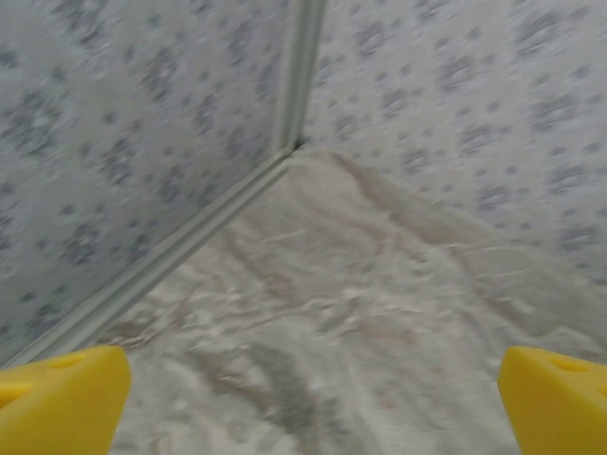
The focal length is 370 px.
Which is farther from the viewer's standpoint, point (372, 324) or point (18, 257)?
point (372, 324)

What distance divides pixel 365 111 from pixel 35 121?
39.7cm

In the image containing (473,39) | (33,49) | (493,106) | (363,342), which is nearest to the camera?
(33,49)

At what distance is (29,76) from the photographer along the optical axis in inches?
9.39

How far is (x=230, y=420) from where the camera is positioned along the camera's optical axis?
11.66 inches

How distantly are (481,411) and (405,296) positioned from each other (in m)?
0.129

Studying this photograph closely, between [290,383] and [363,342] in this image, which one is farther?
[363,342]

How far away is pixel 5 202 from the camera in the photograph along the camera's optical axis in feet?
0.868

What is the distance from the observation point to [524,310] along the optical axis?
425 mm

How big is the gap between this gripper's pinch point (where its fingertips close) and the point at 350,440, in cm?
25.2

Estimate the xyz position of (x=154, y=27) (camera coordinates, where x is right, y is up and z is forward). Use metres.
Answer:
(-0.126, 0.165, 0.302)

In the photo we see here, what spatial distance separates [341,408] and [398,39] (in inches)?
16.40

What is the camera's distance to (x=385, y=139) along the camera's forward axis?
540mm

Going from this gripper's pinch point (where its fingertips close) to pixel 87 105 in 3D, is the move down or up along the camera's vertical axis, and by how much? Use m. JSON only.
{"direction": "up", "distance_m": 0.129}

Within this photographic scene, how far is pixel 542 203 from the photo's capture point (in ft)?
1.560

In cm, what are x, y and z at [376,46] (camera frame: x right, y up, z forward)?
(8.7, 23.1, 47.2)

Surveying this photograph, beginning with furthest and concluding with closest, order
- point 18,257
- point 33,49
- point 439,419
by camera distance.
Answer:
point 439,419 → point 18,257 → point 33,49

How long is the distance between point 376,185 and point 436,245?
12.3 centimetres

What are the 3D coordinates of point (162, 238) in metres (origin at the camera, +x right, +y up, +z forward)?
(-0.180, -0.013, 0.459)

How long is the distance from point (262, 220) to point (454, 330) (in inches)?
9.74

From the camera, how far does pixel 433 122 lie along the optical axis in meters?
0.489

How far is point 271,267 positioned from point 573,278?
38.8 centimetres

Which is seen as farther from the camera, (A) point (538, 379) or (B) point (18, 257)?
(B) point (18, 257)

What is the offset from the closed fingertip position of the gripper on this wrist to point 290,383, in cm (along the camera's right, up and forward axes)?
(-1.7, -10.1, 23.1)

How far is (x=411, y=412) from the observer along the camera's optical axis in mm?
324

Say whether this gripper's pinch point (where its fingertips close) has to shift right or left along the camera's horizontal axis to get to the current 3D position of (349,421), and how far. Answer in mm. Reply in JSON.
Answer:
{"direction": "right", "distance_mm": 34}

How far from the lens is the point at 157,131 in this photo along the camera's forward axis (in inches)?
14.33
